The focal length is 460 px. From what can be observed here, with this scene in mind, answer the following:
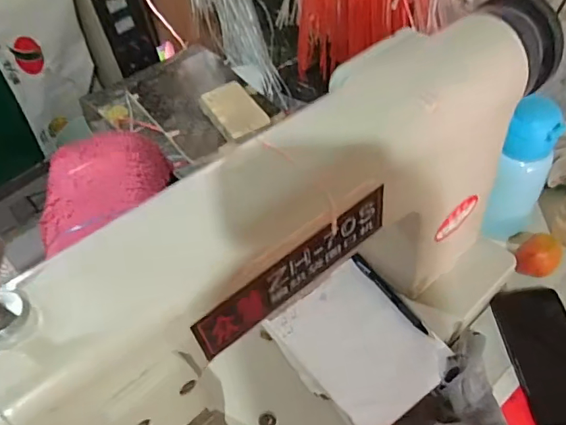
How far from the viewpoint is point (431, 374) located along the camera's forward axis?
0.426 m

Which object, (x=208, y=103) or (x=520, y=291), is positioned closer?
(x=520, y=291)

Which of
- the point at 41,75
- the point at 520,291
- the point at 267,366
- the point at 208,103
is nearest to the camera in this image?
the point at 267,366

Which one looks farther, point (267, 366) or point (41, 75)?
point (41, 75)

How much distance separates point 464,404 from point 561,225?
0.304m

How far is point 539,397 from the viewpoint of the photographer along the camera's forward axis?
0.490 metres

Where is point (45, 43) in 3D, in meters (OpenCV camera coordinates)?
(-0.626, -0.430, 1.405)

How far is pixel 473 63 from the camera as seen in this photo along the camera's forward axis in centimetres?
41.0

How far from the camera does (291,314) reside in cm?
49.3

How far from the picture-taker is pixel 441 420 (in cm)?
43.0

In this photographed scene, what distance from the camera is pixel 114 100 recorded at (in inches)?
57.13

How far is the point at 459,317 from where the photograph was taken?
47.6 centimetres

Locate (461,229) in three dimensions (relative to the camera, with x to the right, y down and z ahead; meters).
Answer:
(0.192, 0.021, 0.484)

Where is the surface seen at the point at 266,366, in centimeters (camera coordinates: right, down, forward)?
(-1.6, 16.2, 46.4)

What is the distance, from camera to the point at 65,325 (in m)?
0.242

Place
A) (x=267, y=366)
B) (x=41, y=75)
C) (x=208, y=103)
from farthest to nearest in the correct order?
(x=41, y=75) > (x=208, y=103) > (x=267, y=366)

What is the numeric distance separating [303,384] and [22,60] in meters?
1.303

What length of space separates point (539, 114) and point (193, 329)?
0.443 meters

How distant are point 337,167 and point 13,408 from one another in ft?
0.719

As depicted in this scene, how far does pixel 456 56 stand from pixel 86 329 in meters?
0.354

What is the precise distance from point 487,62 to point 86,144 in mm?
939

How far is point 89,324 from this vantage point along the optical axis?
0.243 metres
